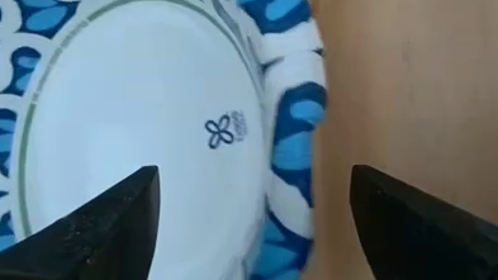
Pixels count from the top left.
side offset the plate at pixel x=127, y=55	Left 1.8 in
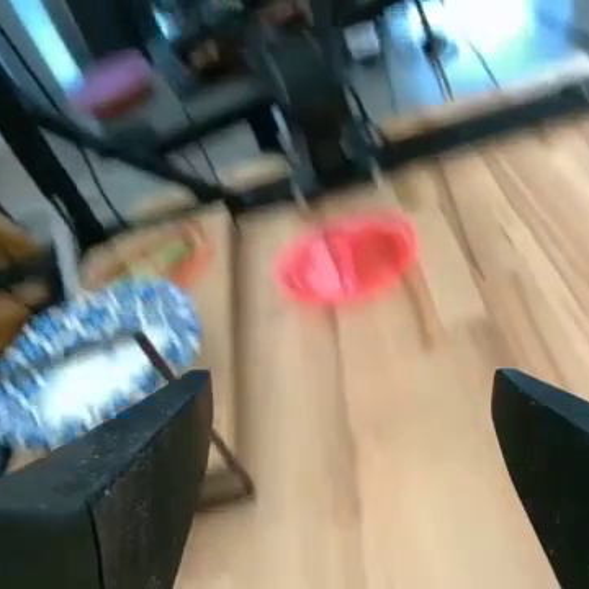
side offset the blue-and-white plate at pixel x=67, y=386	Left 8.4 in
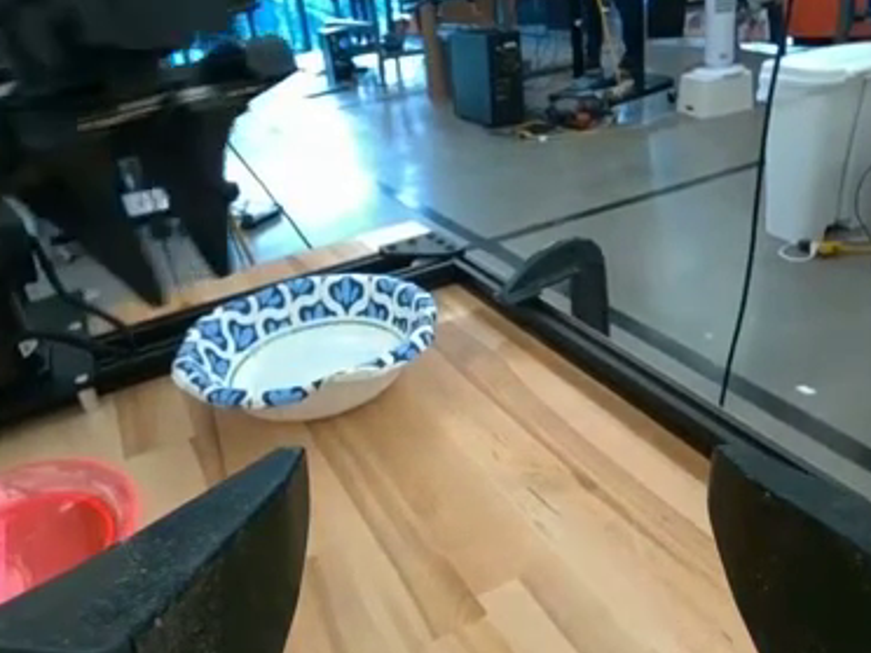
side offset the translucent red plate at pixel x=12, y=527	Left 10.3 in
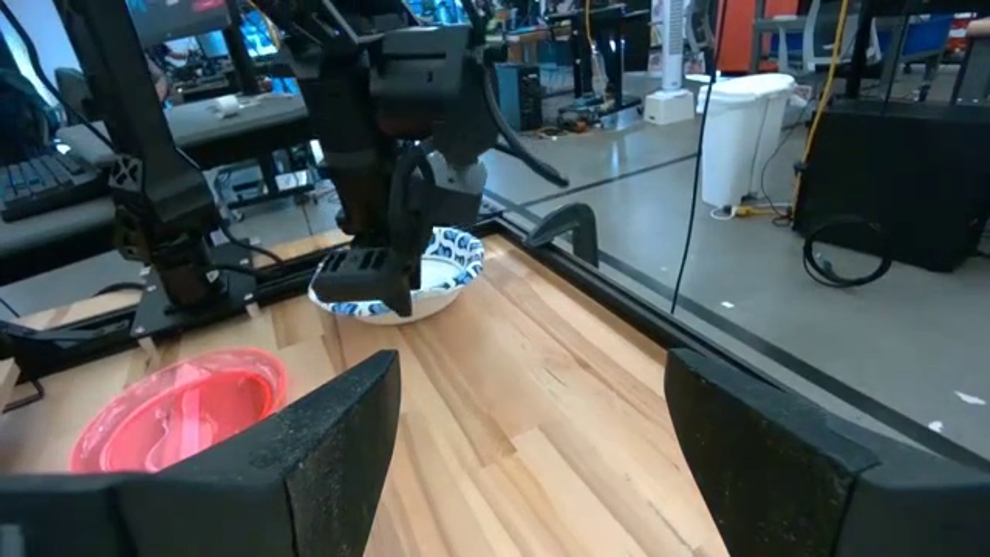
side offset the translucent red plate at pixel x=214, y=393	Left 9.9 in
